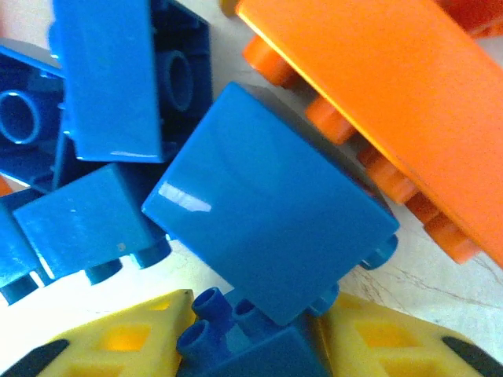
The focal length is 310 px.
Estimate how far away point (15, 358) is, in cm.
13.5
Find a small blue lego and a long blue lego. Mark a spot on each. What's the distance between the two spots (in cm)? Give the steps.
Small blue lego: pixel (233, 342), depth ≈ 6.8 cm
Long blue lego: pixel (264, 208), depth ≈ 5.7 cm
Gap across the image ≈ 3.1 cm
Depth gap = 6.8 − 5.7 = 1.1 cm
Straight-line distance = √(gap across the image² + depth gap²) = √(3.1² + 1.1²) = 3.3 cm
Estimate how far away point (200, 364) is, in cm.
6.7
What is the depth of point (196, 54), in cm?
7.8
